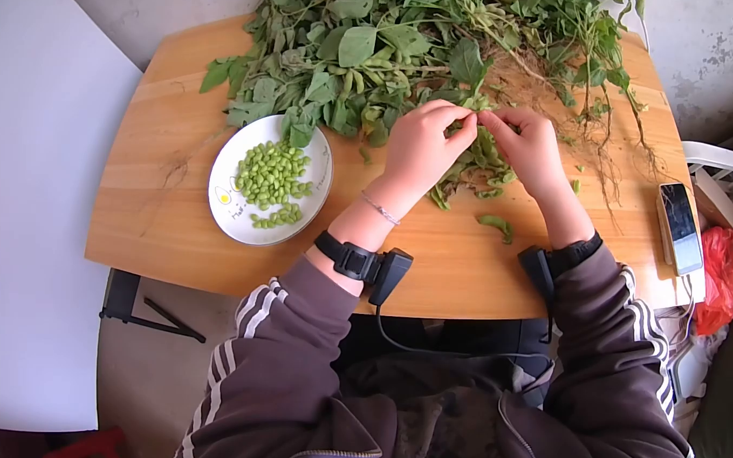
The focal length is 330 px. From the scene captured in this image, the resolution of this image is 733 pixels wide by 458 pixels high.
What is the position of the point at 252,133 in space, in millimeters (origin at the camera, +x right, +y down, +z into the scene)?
(-188, -149, 500)

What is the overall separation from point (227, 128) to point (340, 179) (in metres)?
0.231

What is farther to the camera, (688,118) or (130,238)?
(688,118)

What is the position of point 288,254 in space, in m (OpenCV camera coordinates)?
(-0.111, 0.037, 0.459)

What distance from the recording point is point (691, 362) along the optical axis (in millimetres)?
503

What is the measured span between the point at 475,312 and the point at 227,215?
0.372m

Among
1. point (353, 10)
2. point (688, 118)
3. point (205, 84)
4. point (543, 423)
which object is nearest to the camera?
point (543, 423)

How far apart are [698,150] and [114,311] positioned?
1869mm

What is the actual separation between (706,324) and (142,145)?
1414 millimetres

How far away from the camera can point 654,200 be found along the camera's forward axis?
1.251ft

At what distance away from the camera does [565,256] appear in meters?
0.330

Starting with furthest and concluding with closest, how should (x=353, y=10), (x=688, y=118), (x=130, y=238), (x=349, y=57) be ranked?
(x=688, y=118), (x=130, y=238), (x=349, y=57), (x=353, y=10)

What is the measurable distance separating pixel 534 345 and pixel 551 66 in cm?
49.7

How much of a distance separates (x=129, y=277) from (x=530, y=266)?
1.171 meters

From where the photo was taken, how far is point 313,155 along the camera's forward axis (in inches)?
18.38

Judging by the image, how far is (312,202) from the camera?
0.450 m

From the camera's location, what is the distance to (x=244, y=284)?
47.1 centimetres

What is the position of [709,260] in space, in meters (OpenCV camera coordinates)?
(0.923, 0.113, 0.535)

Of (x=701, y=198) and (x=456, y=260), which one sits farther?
(x=701, y=198)

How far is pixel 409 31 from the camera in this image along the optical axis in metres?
0.406

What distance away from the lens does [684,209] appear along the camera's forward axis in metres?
0.340

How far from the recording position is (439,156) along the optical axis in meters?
0.350
